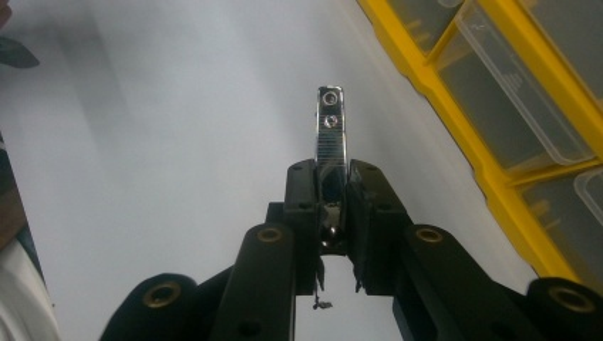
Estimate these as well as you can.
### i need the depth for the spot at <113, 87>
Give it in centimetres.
30.0 cm

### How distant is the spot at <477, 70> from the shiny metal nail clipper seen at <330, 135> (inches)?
7.4 in

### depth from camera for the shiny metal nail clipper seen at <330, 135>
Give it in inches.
3.5 in

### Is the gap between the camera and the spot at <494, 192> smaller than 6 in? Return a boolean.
False

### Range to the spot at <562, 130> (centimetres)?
17.4 cm

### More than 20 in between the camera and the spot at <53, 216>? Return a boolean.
False

